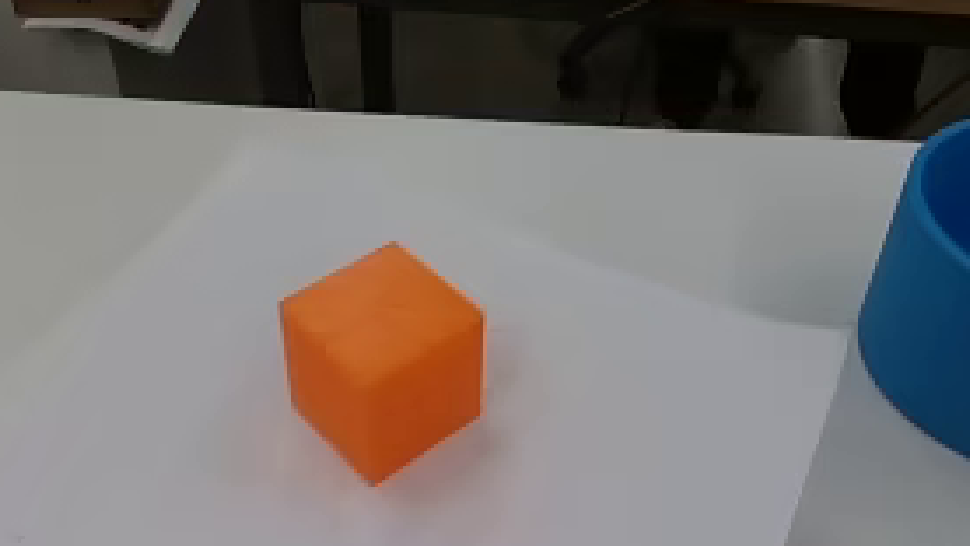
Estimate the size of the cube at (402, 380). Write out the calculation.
Physical size ≈ 7.1 cm
Edges: (332, 275), (443, 441)
Apparent size = √((443 - 332)² + (441 - 275)²) = 200 px
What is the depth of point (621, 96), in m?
2.382
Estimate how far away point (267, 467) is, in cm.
37.2
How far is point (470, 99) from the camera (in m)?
2.384
